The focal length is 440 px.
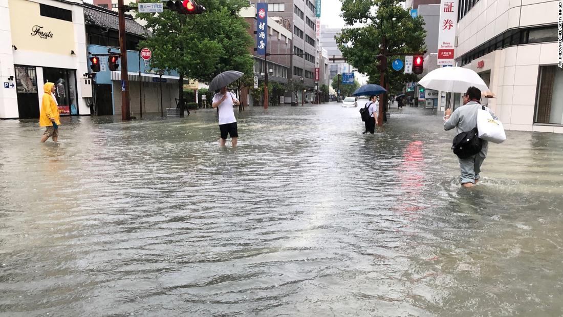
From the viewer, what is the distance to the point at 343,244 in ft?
14.2

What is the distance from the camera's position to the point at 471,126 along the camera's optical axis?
22.3 ft

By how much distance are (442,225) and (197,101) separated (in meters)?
45.9

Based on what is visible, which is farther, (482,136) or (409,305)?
(482,136)

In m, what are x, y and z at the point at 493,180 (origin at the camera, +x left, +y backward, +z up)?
(-3.72, -7.70, -0.39)

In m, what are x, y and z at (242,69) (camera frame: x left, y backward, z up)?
(3.24, -36.69, 7.41)

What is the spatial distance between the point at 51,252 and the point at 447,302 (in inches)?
135

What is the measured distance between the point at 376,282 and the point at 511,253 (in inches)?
59.6

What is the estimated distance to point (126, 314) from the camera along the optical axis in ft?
9.72

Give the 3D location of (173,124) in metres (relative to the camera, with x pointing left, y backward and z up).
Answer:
(5.38, -21.78, 1.68)

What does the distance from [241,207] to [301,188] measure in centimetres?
147

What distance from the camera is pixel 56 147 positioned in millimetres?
11875

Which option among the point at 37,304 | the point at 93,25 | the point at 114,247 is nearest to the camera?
the point at 37,304

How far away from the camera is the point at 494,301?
3137 millimetres

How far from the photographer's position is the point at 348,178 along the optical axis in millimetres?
7824

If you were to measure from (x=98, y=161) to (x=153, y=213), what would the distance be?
4.84 metres

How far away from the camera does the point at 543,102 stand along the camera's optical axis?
63.7ft

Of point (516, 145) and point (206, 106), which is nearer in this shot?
point (516, 145)

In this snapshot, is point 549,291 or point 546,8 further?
point 546,8

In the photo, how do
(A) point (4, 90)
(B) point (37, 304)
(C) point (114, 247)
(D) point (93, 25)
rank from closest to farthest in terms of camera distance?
(B) point (37, 304) < (C) point (114, 247) < (A) point (4, 90) < (D) point (93, 25)

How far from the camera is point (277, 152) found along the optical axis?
11.3 metres

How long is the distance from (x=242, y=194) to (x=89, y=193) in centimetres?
227

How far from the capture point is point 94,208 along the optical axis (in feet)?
18.5
